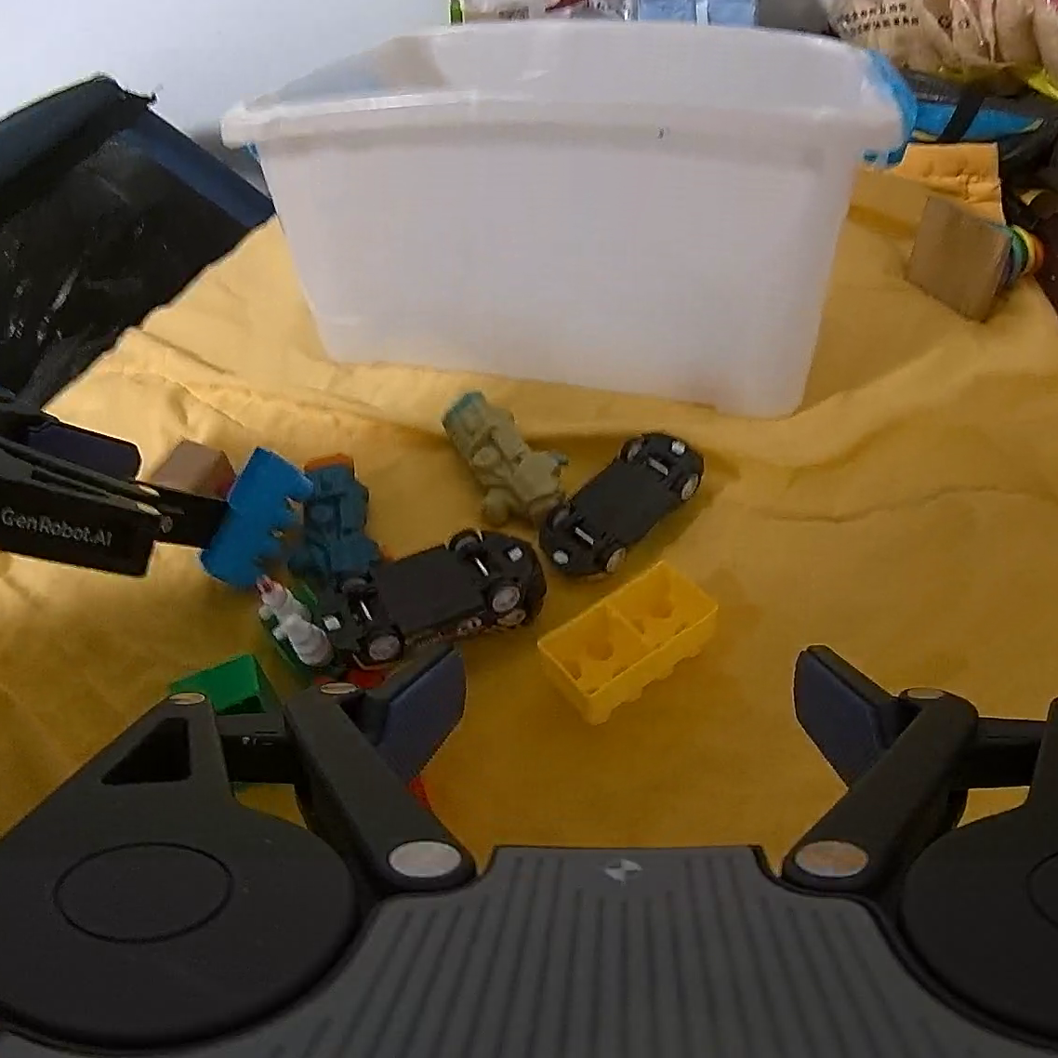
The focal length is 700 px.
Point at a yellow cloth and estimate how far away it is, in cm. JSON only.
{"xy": [920, 502], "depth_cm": 25.1}
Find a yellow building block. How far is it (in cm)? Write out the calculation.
Pixel: (629, 640)
Edges: (602, 596), (660, 682)
Span in the image = sqrt((660 - 602)^2 + (682 - 596)^2) = 104 px
True span ≈ 3.1 cm
Depth = focal length * true span / span in the image = 700 * 3.1 / 104 = 20.9 cm
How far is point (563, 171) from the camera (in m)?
0.229
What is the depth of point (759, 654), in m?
0.213
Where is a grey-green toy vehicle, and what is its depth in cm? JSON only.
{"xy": [507, 460], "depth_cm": 26.0}
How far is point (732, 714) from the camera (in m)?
0.200
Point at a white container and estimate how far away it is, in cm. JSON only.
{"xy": [568, 214], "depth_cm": 24.4}
